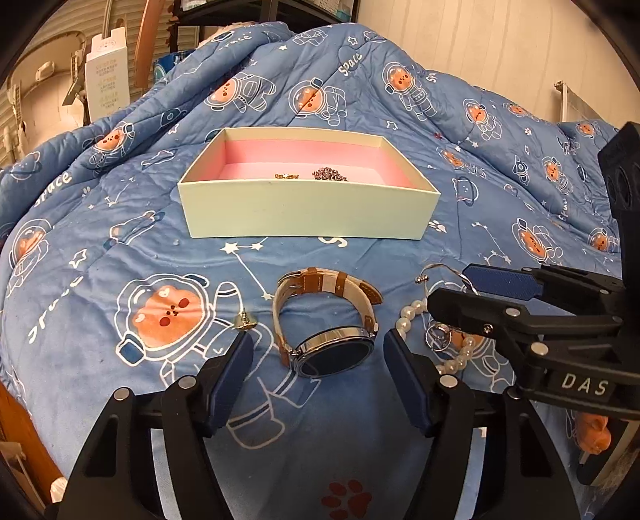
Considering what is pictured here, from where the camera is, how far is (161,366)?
0.102 metres

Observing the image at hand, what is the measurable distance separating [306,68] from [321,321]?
0.411 meters

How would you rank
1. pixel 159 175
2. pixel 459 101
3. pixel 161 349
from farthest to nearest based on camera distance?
pixel 459 101 > pixel 159 175 > pixel 161 349

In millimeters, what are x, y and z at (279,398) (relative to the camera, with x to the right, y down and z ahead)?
(-19, 62, 105)

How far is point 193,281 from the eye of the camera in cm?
14.5

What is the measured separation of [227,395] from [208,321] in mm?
61

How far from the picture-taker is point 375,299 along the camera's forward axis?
143 millimetres

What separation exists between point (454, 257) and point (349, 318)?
0.132m

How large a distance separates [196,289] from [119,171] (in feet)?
0.896

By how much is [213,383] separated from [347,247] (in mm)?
141

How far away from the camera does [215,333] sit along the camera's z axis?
123mm

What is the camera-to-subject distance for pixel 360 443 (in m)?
0.092

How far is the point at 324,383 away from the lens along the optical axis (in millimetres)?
115

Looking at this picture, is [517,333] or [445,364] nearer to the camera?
[517,333]

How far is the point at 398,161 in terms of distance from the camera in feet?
0.771

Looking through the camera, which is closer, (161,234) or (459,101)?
(161,234)

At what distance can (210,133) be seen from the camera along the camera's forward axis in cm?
32.3

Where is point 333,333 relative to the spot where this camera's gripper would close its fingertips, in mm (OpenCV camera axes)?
(6, -7, -26)

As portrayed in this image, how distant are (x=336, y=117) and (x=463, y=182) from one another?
0.770 feet

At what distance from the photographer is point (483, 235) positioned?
24.1 cm

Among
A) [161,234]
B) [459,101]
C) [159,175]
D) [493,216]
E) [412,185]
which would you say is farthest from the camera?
[459,101]

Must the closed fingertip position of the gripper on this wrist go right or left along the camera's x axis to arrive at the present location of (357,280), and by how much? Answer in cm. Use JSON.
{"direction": "right", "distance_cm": 2.2}

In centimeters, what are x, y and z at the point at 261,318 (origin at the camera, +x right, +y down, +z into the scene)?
(-3.3, 2.8, 13.5)

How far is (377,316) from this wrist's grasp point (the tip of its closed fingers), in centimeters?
4.1

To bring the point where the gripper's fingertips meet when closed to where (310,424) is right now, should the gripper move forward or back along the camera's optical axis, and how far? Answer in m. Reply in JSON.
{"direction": "back", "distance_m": 0.033}

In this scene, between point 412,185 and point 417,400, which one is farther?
point 412,185

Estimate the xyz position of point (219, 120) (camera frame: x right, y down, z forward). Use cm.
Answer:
(-16.0, -23.8, 31.7)
